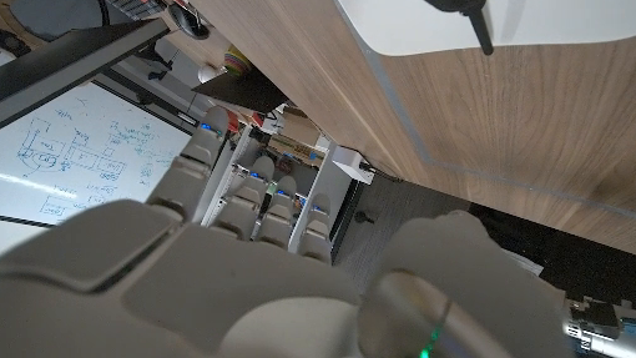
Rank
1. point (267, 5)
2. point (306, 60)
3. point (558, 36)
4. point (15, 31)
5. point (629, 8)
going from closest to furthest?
1. point (629, 8)
2. point (558, 36)
3. point (267, 5)
4. point (306, 60)
5. point (15, 31)

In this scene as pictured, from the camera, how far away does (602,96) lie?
231 mm

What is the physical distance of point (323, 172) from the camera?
6.316 feet

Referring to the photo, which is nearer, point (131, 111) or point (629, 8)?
point (629, 8)

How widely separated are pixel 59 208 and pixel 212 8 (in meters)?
1.779

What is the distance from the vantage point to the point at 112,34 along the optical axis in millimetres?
480

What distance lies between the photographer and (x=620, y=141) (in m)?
0.269

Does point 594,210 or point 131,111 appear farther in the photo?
point 131,111

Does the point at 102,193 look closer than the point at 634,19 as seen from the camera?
No

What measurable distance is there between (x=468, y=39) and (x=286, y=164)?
7.176 feet

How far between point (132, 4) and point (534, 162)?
3.630ft

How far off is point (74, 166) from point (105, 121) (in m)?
0.281

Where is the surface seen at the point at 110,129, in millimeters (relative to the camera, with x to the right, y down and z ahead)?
(-1215, -270, 1629)

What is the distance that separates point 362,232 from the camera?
84.15 inches

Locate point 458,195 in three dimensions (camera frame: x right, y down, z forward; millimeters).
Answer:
(348, 37, 682)

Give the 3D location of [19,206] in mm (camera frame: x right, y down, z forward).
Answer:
(-1531, 130, 1429)

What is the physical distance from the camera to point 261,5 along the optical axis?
13.13 inches

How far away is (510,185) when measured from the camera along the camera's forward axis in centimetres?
49.0

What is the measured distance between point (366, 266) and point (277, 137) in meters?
1.123

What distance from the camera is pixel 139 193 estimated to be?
1834 millimetres

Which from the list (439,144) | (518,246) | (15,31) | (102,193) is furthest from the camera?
(102,193)

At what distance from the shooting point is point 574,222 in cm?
51.3

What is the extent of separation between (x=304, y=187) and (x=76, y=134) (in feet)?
4.747
